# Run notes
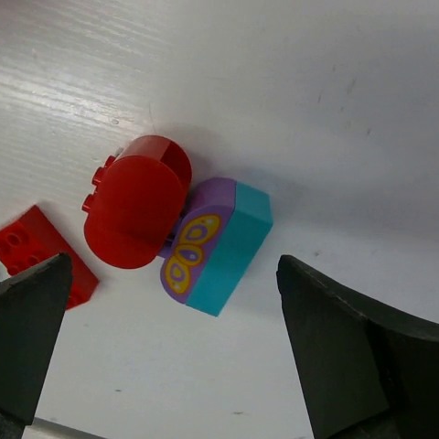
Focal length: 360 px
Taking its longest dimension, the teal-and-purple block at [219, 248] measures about 2.7 inches.
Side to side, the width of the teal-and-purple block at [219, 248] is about 1.5 inches.
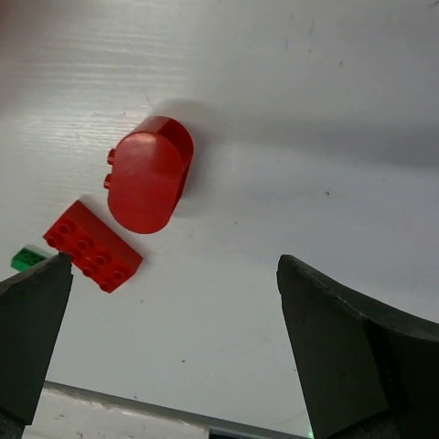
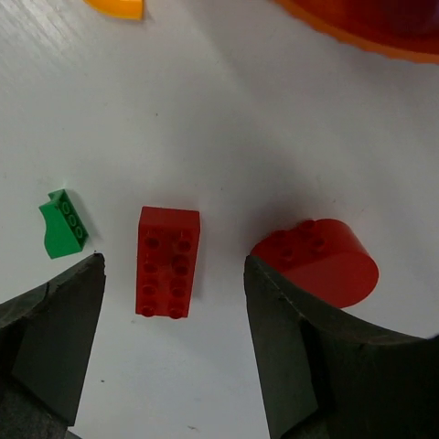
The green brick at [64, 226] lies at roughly 7.4 inches from the camera.
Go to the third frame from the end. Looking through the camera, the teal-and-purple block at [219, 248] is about 6.7 inches away.
